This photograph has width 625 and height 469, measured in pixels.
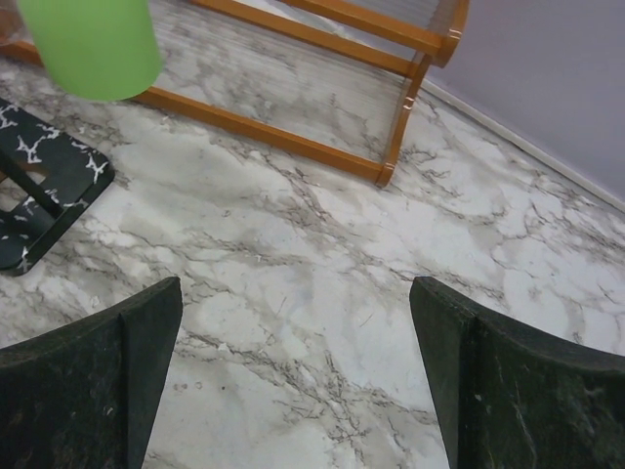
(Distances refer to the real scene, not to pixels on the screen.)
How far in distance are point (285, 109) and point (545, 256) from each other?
1.130 ft

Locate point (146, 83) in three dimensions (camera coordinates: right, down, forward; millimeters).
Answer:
(-128, -117, 291)

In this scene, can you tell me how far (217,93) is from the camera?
1.493 ft

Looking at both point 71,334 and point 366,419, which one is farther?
point 366,419

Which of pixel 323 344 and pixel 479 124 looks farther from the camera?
pixel 479 124

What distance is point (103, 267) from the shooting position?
358mm

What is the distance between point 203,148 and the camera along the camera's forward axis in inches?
16.65

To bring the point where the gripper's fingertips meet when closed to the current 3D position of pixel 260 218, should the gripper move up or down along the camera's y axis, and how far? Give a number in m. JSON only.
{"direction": "up", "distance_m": 0.037}

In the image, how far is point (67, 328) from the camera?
0.312ft

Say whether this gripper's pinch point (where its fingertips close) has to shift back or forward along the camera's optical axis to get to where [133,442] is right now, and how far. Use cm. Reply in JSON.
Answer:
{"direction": "back", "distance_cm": 4.3}

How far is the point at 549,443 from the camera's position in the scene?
6.8 centimetres

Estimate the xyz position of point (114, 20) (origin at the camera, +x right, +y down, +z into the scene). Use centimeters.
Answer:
(-12.8, -13.8, 24.3)

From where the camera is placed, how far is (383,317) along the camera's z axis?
37.7 cm

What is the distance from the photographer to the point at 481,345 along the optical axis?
0.296 feet

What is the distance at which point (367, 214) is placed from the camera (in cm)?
42.0

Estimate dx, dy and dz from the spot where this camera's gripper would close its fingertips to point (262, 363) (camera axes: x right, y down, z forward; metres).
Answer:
(-0.040, 0.096, 0.195)

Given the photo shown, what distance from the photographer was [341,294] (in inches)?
14.96

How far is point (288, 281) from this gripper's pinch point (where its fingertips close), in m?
0.231

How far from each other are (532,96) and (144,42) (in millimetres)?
430

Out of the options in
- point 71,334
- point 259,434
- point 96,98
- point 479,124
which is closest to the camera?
point 71,334

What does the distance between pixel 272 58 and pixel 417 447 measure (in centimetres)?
46.3

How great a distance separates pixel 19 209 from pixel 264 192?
0.227 m

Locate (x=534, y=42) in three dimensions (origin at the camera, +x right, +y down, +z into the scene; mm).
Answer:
(241, -212, 415)

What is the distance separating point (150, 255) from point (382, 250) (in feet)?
0.760

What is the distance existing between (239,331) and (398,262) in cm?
17.5

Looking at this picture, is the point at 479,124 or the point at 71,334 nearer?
the point at 71,334

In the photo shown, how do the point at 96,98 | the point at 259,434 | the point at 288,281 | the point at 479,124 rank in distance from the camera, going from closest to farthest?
the point at 96,98
the point at 259,434
the point at 288,281
the point at 479,124
